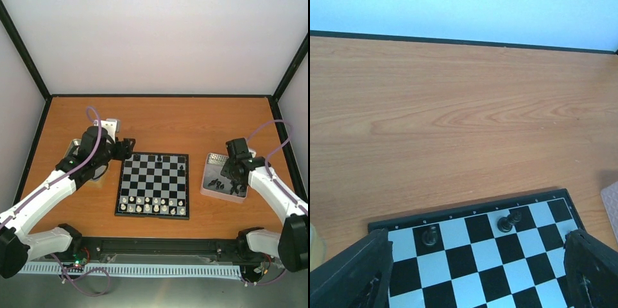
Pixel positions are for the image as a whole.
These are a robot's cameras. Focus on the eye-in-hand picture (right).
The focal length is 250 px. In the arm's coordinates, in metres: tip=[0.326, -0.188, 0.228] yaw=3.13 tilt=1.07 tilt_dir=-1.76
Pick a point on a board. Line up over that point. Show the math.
Board: pixel (484, 270)
Where the gripper would land: (417, 296)
Error right in the image ≈ 0.070 m
Error up in the image ≈ 0.029 m
Image right, in the arm's axes = (cos(yaw), sin(yaw)) = (cos(3.13), sin(3.13)) = (-1.000, 0.012)
Image up, in the arm's axes = (-sin(yaw), cos(yaw)) = (-0.012, -1.000)
Move = error right · image right + error up · image up = 0.070 · (-1.000, 0.012) + 0.029 · (-0.012, -1.000) = (-0.070, -0.028) m
New position = tip + move = (0.326, -0.188) + (-0.070, -0.028) = (0.256, -0.216) m
Distance to move = √((-0.070)² + (-0.028)²) = 0.075 m
Lined up before moving (within 0.02 m)? 0.075 ≥ 0.02, so no
